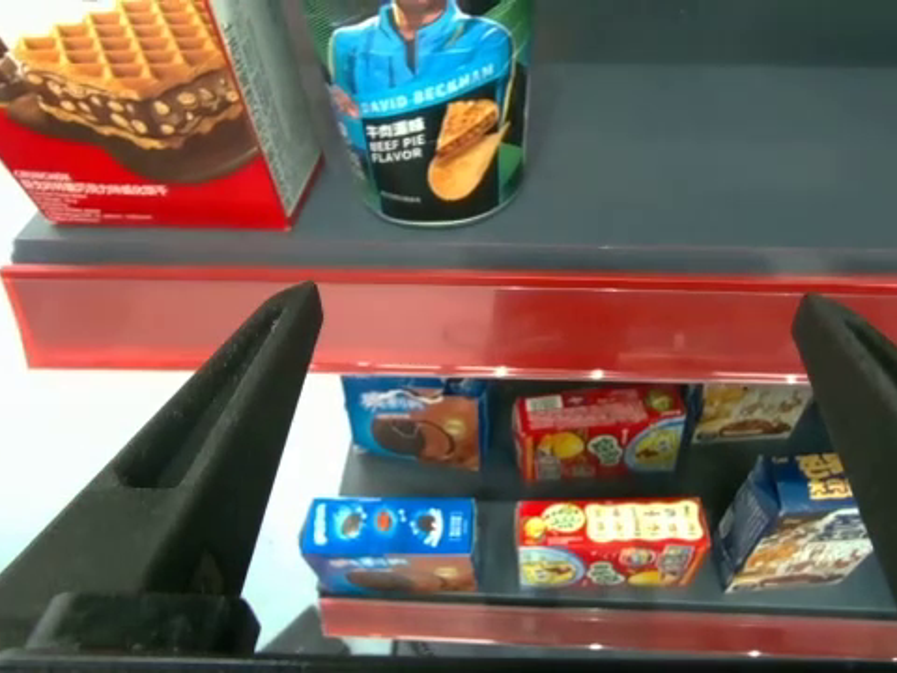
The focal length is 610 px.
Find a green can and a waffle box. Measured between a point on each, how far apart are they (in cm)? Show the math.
Green can: at (423, 57), depth ≈ 17.2 cm
Waffle box: at (131, 100), depth ≈ 18.0 cm
Gap across the image ≈ 8.8 cm
Depth gap = 18.0 − 17.2 = 0.8 cm
Straight-line distance = √(gap across the image² + depth gap²) = √(8.8² + 0.8²) = 8.8 cm
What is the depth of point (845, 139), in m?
0.25
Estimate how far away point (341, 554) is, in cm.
45.3
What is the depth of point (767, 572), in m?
0.47
